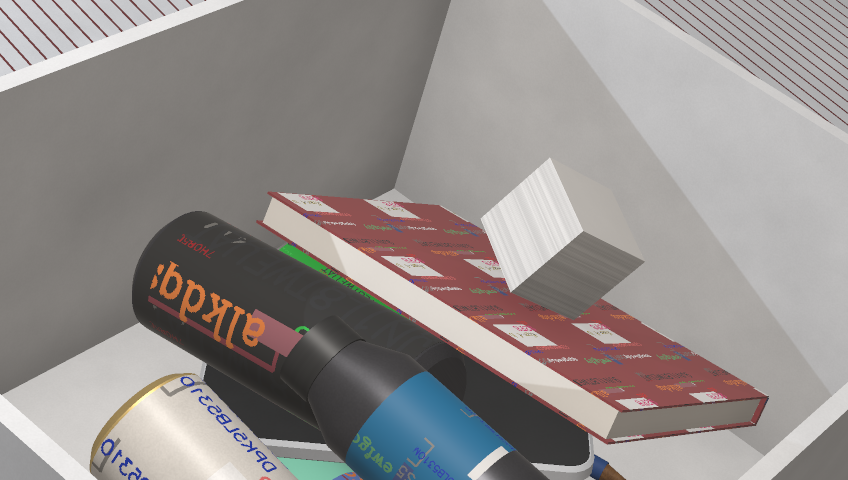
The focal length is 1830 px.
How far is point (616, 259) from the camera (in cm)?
70.2
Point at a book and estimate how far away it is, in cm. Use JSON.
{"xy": [510, 330], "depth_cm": 67.4}
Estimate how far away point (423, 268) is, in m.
0.71
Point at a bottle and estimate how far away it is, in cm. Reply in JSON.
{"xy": [393, 413], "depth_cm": 61.4}
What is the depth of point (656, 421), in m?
0.67
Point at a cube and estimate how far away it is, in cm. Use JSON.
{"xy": [561, 240], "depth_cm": 68.9}
